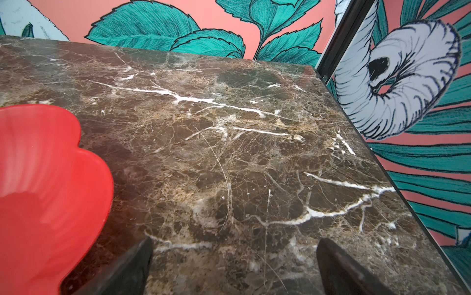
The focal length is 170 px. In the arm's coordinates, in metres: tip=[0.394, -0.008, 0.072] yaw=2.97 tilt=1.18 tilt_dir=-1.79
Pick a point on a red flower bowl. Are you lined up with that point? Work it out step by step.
Red flower bowl: pixel (56, 179)
Going straight down, the gripper lands at: (224, 265)
Gap right in the picture ≈ -0.153 m
Gap up in the picture ≈ 0.057 m
Picture right, in the arm's axes = (cos(yaw), sin(yaw)) = (cos(2.97), sin(2.97)) = (-0.985, 0.171)
Picture up, in the arm's axes = (-sin(yaw), cos(yaw)) = (-0.171, -0.985)
Move = gap right × picture right + gap up × picture up = -0.153 × (-0.985, 0.171) + 0.057 × (-0.171, -0.985) = (0.141, -0.082) m
New position = tip + move = (0.394, -0.008) + (0.141, -0.082) = (0.535, -0.090) m
Length of the move = √(0.141² + (-0.082)²) = 0.163 m
Lined up (within 0.02 m)? 0.163 ≥ 0.02, so no
